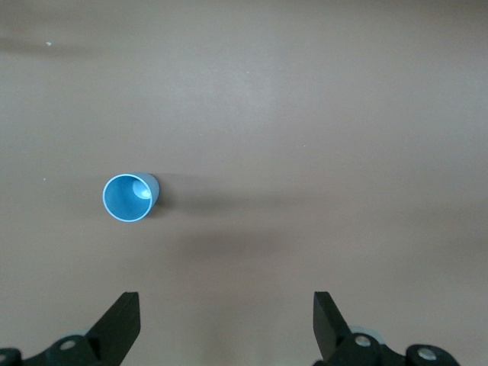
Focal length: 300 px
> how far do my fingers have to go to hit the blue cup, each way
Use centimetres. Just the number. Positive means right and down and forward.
-20.8, -1.3, 39.7
